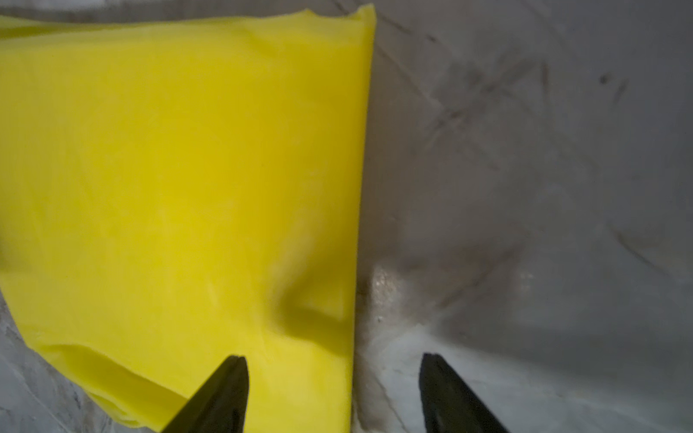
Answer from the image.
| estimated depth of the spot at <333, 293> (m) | 0.110 |
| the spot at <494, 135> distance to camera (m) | 0.085 |
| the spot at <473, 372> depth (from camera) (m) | 0.109 |
